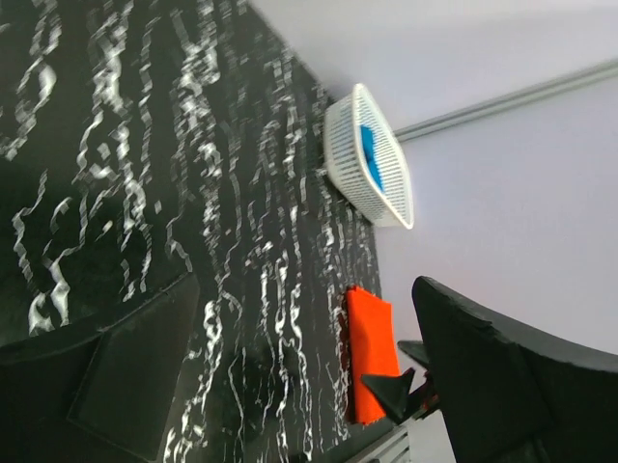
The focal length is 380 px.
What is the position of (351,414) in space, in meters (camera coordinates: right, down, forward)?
(0.072, 0.309, 0.646)

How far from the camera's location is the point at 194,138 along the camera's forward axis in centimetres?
43.6

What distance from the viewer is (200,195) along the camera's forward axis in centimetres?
42.5

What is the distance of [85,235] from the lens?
300 mm

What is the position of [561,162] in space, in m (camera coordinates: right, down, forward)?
(0.562, -0.162, 0.833)

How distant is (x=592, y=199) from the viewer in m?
0.789

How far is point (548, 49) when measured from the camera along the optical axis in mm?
765

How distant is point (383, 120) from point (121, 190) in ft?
2.282

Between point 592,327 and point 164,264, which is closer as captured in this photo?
point 164,264

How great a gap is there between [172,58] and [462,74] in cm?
64.9

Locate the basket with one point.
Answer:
(372,159)

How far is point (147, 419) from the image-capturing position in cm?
10.5

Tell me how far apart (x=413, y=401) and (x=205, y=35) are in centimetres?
57.4

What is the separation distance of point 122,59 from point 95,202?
155 mm

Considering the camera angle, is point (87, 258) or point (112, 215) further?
point (112, 215)

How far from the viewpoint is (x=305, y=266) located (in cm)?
60.4

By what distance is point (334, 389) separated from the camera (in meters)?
0.608

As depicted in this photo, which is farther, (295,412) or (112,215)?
(295,412)
